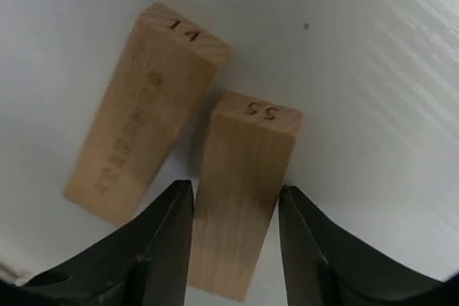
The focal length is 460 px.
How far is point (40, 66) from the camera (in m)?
0.145
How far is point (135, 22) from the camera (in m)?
0.118
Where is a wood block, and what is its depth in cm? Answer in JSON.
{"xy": [170, 62], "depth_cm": 12.1}
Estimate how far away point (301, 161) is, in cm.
14.2
